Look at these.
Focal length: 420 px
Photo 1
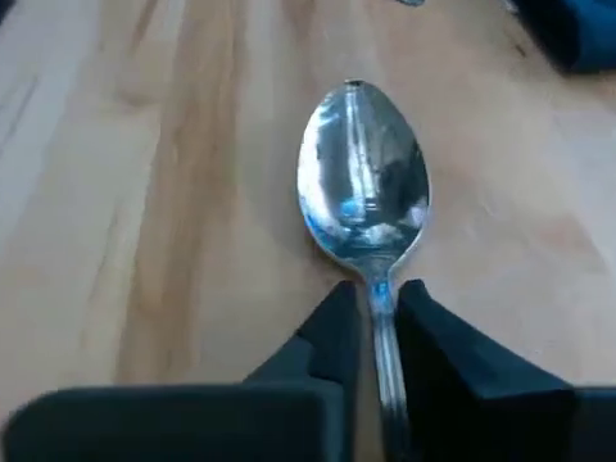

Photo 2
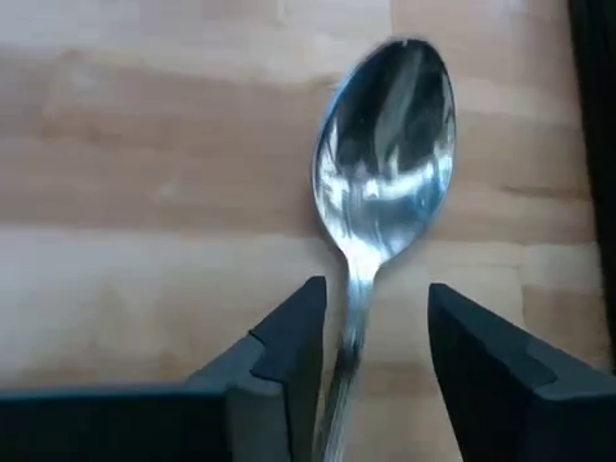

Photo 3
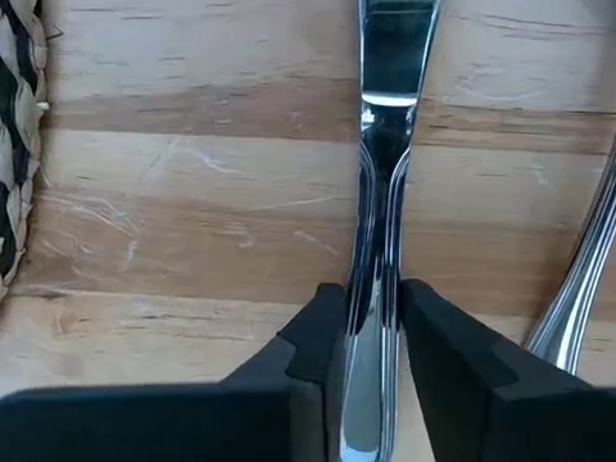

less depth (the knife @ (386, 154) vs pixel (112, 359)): knife @ (386, 154)
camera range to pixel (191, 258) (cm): 11.5
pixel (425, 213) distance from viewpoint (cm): 10.2
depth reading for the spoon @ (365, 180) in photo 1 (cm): 10.2
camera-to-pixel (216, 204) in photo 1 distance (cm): 11.0
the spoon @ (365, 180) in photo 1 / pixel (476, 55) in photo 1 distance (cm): 6.4
